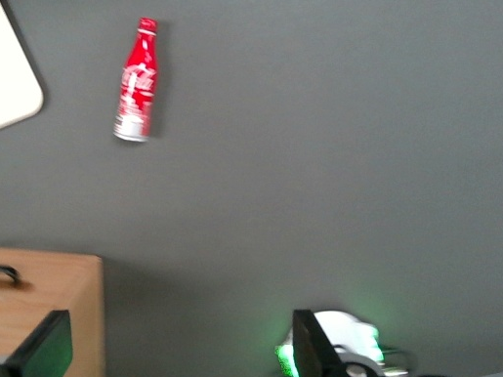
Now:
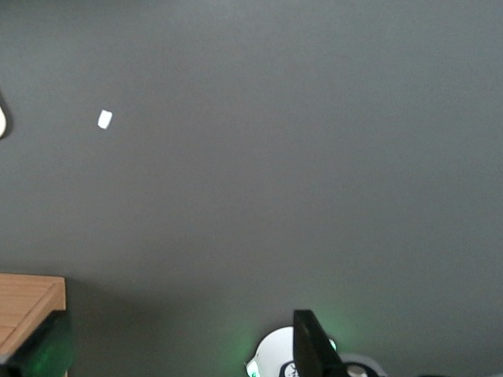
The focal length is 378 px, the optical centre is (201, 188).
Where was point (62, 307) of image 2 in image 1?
[99, 285]
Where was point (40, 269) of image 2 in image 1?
[76, 247]
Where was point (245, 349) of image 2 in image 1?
[277, 331]
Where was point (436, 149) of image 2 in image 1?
[495, 130]
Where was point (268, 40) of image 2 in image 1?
[320, 10]
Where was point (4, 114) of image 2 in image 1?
[41, 88]
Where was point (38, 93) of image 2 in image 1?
[76, 65]
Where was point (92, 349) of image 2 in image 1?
[127, 327]
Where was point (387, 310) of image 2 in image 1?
[430, 296]
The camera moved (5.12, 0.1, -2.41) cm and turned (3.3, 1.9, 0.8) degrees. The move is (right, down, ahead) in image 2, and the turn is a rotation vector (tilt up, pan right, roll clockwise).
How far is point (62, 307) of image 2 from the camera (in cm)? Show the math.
Match in image 1: (99, 285)
Lens distortion: small
Corrected for the turn = (99, 285) rotated by (-3.3, -1.9, -0.8) degrees = (85, 311)
Parallax in x = 85 - 62 = 23 px
Pixels from centre = 85 - 201 = -116 px
Depth = (focal length · move right - pixels from centre · move ahead) / parallax = (378 · 5.12 - (-116) · (-2.41)) / 23 = (1935.36 - 279.56) / 23 = 1655.8 / 23 = 72.0 cm
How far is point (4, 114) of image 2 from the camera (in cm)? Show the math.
Match in image 1: (41, 88)
Lens distortion: small
Corrected for the turn = (41, 88) rotated by (-3.3, -1.9, -0.8) degrees = (27, 112)
Parallax in x = 27 - 4 = 23 px
Pixels from centre = 27 - 201 = -174 px
Depth = (focal length · move right - pixels from centre · move ahead) / parallax = (378 · 5.12 - (-174) · (-2.41)) / 23 = (1935.36 - 419.34) / 23 = 1516.02 / 23 = 65.9 cm
